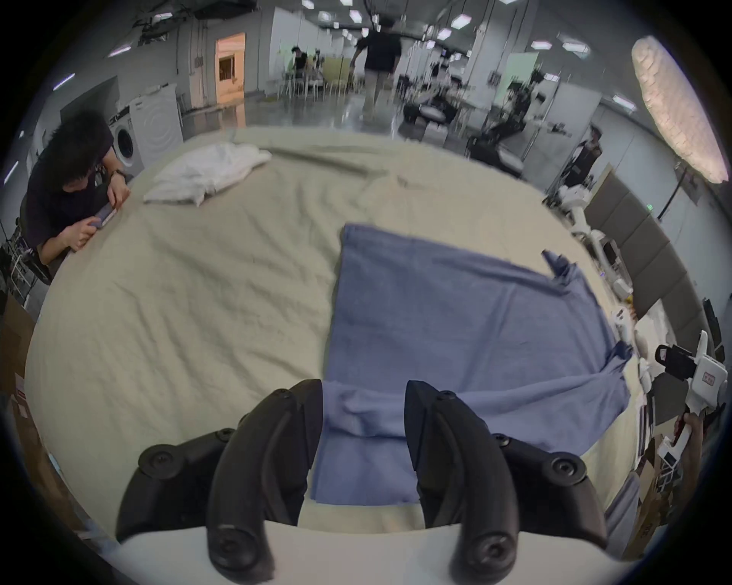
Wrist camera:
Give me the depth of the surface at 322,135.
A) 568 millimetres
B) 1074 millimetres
A) 568 millimetres

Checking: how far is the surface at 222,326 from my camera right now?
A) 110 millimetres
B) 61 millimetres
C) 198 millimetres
C) 198 millimetres

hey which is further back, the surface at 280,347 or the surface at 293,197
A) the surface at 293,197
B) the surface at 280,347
A) the surface at 293,197

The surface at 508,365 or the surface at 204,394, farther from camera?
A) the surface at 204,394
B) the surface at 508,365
B) the surface at 508,365

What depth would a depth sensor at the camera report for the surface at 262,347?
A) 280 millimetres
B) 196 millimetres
B) 196 millimetres

